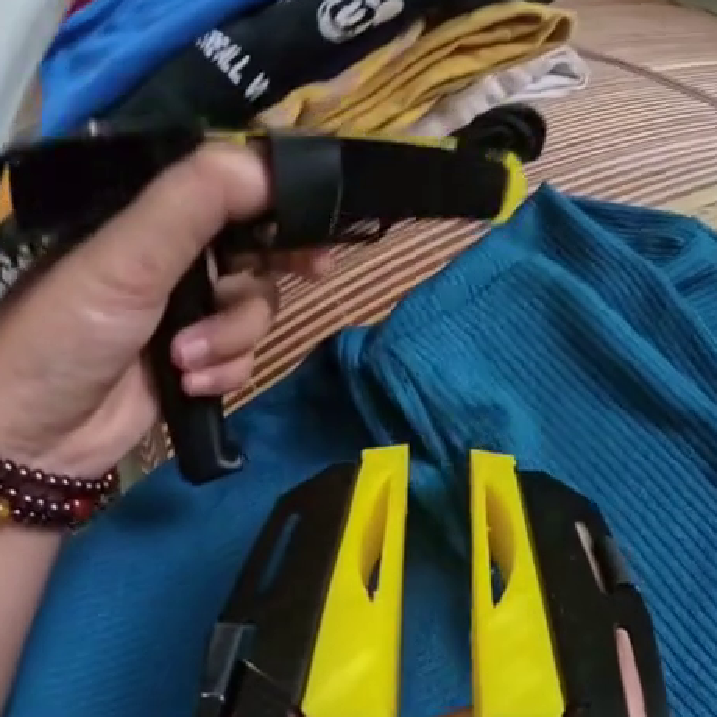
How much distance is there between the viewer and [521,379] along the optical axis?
0.21 m

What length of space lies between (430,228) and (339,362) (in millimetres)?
147

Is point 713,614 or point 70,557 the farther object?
point 70,557

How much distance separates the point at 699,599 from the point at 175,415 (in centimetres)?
23.2

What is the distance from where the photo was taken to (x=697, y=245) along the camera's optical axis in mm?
216

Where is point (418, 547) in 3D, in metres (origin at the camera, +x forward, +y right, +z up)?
(0.180, 0.025, -0.084)

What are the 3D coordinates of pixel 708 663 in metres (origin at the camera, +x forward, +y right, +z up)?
(0.102, 0.135, -0.113)

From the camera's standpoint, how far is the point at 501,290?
0.766ft

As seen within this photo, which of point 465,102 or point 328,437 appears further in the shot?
point 465,102

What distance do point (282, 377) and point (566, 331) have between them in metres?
0.16

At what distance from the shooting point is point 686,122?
353 millimetres

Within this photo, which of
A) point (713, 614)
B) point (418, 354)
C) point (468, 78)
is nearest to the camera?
point (713, 614)

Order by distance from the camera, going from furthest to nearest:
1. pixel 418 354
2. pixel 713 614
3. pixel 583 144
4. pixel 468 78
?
pixel 583 144, pixel 468 78, pixel 418 354, pixel 713 614

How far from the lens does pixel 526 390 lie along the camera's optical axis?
0.664 feet

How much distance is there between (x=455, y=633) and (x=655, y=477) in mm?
115

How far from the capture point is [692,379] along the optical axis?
0.594 feet

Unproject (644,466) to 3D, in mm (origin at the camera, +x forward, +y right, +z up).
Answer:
(163, 128, -44)

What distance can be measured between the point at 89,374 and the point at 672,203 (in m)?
0.37

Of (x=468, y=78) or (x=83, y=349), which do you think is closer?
(x=83, y=349)

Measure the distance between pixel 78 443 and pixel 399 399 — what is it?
0.447ft

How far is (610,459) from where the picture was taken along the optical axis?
17.1 cm

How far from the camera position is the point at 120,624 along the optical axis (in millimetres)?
208

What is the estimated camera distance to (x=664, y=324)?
7.83 inches
